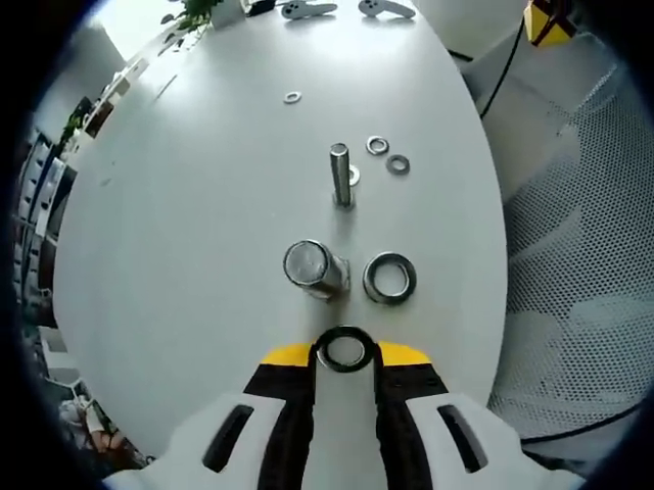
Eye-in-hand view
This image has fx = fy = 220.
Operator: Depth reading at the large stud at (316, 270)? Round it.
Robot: About 8cm.
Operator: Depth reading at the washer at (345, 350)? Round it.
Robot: About 13cm.
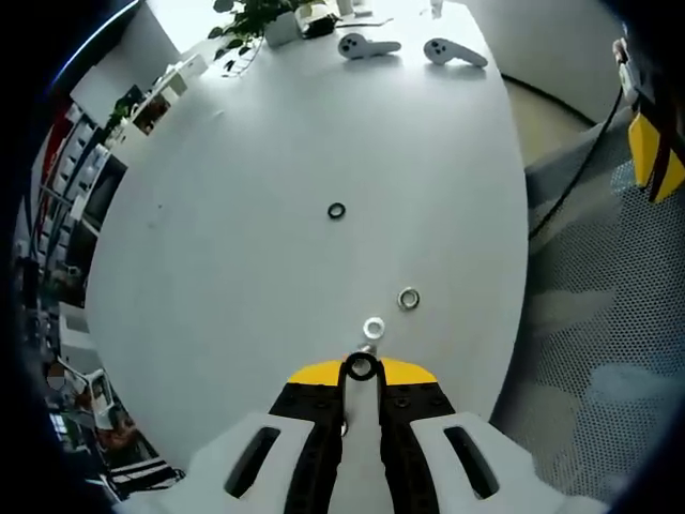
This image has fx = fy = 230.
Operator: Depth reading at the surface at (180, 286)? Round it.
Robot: About 25cm.
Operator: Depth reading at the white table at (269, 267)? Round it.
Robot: About 23cm.
